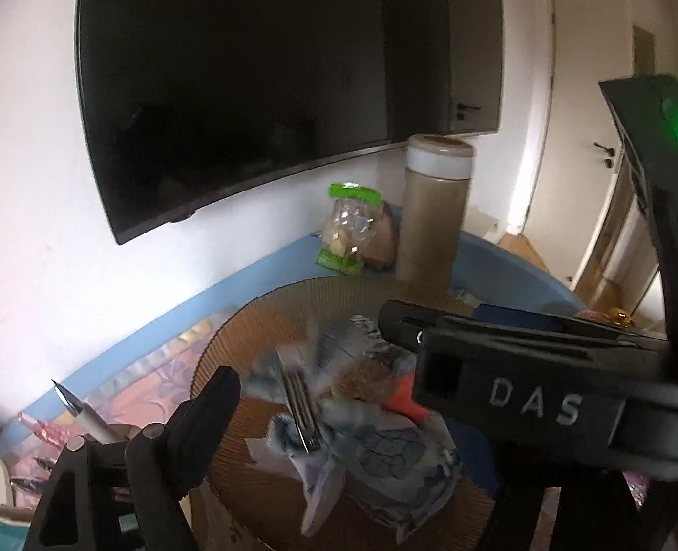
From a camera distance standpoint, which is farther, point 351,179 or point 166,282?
point 351,179

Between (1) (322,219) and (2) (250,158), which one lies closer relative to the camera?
(2) (250,158)

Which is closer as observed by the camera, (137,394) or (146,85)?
(146,85)

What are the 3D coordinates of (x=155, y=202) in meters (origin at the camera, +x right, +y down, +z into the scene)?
(-0.147, -0.060, 0.204)

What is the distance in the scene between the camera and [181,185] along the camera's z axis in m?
0.216

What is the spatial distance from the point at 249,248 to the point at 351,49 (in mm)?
307

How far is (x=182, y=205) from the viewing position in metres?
0.224

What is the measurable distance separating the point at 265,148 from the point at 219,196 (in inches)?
2.51

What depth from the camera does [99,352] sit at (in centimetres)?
28.9

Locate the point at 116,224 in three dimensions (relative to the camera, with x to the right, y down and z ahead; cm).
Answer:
(-17.3, -4.2, 18.6)

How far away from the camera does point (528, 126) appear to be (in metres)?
1.525

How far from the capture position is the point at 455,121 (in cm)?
52.0

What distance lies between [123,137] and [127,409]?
25.6 cm

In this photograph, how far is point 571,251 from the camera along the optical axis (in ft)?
5.058

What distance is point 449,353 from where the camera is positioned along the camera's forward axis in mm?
63

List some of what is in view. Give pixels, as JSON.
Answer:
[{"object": "checked bow hair clip", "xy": [302, 416]}, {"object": "brown ribbed glass bowl", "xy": [260, 335]}]

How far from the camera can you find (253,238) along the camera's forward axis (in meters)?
0.427

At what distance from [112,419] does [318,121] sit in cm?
38.4
